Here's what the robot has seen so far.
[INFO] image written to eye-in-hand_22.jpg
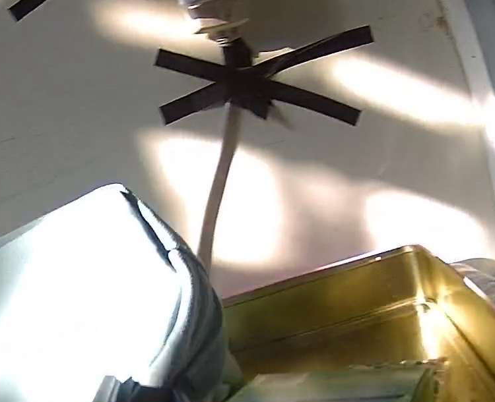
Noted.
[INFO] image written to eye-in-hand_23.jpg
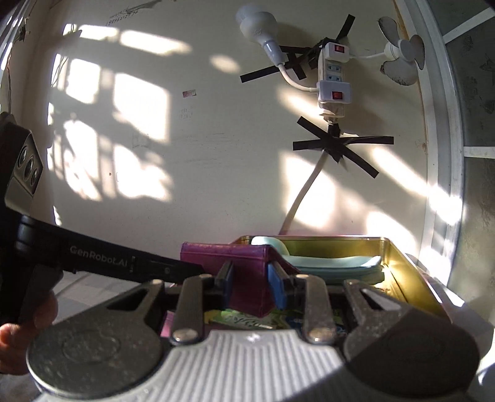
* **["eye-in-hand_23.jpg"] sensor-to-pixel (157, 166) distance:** 49 cm.
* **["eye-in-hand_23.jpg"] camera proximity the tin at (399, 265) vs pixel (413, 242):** The tin at (399, 265).
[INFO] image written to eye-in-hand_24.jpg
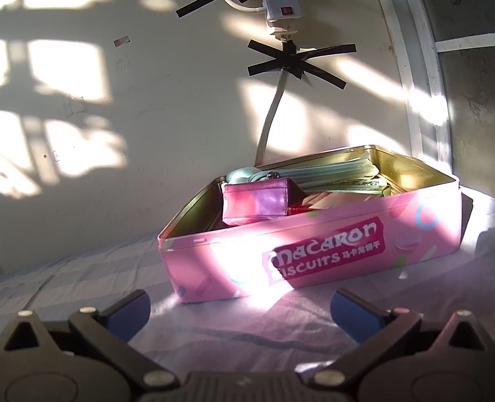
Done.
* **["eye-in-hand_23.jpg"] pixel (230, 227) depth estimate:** 50 cm.
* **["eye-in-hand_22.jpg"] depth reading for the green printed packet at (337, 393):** 27 cm.
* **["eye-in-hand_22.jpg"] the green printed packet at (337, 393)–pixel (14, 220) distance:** 35 cm.
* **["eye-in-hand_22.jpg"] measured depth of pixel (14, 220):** 45 cm.
